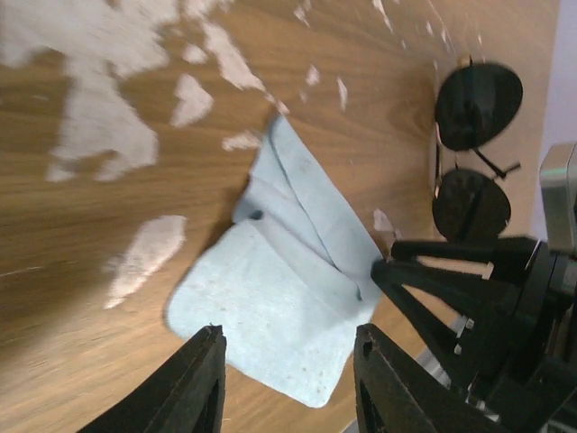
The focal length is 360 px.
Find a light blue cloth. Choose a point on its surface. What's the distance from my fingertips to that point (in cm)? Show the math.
Where the fingertips would meet: pixel (289, 347), depth: about 9.5 cm
Light blue cloth: pixel (288, 307), depth: about 17.3 cm
Forward = object depth - fingertip depth = 17.3 - 9.5 = 7.8 cm
Right of the fingertips: about 0.0 cm
Down from the fingertips: about 0.8 cm
Straight-line distance = sqrt(forward^2 + right^2 + down^2) = sqrt(7.8^2 + 0.0^2 + 0.8^2) = 7.8 cm
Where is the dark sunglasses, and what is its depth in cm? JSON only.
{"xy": [471, 149], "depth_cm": 26.2}
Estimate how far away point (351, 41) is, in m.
0.18
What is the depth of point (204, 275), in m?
0.14
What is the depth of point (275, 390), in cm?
17.5
